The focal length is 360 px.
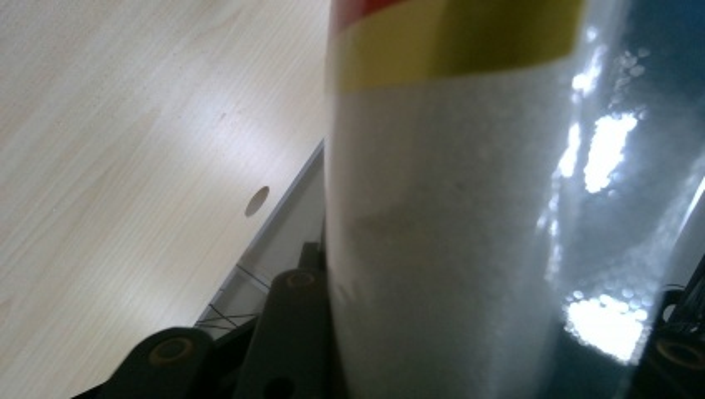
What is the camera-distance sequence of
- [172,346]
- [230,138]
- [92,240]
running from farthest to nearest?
[230,138], [92,240], [172,346]

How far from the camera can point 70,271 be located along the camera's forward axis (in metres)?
0.26

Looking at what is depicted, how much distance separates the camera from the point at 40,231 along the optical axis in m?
0.21

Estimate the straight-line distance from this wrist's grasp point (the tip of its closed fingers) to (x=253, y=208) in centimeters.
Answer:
40.9

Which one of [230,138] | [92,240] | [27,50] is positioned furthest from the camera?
[230,138]

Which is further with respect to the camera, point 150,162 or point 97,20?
point 150,162

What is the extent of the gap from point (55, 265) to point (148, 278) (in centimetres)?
12.6

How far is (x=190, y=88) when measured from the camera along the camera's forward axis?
26.2cm

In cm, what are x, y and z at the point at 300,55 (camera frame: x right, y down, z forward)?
(-5.3, -14.8, 37.1)

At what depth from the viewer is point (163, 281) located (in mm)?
395

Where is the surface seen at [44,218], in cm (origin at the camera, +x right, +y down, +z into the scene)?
(-18.1, 1.1, 21.1)

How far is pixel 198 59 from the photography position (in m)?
0.25

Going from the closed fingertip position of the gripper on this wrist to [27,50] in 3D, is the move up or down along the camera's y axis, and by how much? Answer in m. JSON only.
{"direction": "up", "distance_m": 0.071}

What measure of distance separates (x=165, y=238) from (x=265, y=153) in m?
0.15

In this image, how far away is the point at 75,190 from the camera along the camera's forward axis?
220 millimetres

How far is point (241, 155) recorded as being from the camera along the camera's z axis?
389 millimetres

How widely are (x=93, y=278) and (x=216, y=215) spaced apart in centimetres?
14.6

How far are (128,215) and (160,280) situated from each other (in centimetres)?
13.7

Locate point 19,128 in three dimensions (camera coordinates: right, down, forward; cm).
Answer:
(-15.8, -3.3, 17.0)

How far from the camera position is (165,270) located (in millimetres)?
386

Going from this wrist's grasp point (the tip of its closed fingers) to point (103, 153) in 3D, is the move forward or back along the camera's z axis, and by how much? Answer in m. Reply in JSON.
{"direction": "forward", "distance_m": 0.110}

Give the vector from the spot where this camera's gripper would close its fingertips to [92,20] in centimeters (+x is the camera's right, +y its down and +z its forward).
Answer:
(-13.3, -9.2, 6.0)

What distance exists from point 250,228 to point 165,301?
0.14m

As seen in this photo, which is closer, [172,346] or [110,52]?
[172,346]

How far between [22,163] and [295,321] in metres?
0.20

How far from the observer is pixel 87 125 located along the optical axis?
20.2cm

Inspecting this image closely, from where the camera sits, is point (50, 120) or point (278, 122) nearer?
point (50, 120)
